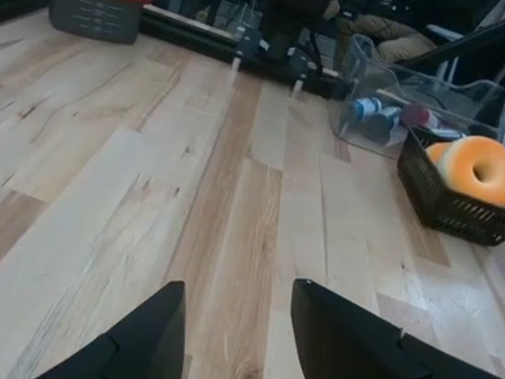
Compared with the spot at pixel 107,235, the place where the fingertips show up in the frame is lower.
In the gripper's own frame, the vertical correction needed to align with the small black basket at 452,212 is 8.1 centimetres down.
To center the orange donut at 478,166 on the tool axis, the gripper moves 26.8 centimetres right and 3.5 centimetres down.
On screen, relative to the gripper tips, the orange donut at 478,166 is higher.
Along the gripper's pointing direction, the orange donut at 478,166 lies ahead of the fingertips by 32.6 centimetres.
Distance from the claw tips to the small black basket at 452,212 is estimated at 40.3 centimetres.
